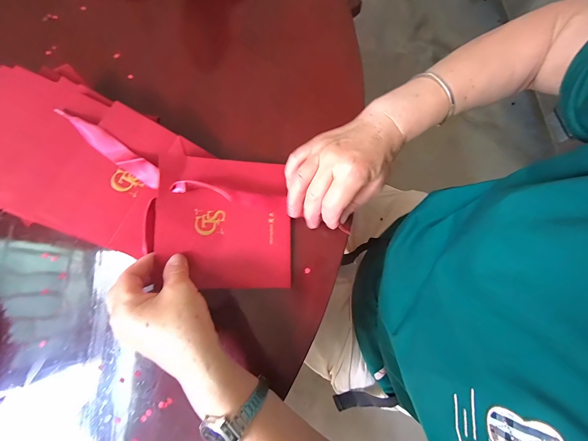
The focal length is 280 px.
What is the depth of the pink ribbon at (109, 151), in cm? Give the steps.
Endpoints: (54, 109), (158, 181)
Physical span ≈ 13.1 cm
Span in the image = √((158 - 54)² + (181 - 109)²) = 126 px
Depth = focal length · physical span / span in the image = 280 · 13.1 / 126 = 29.1 cm
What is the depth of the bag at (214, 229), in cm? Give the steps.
Endpoints: (154, 221), (290, 221)
Physical span ≈ 14.4 cm
Span in the image = 290 - 154 = 136 px
Depth = focal length · physical span / span in the image = 280 · 14.4 / 136 = 29.6 cm
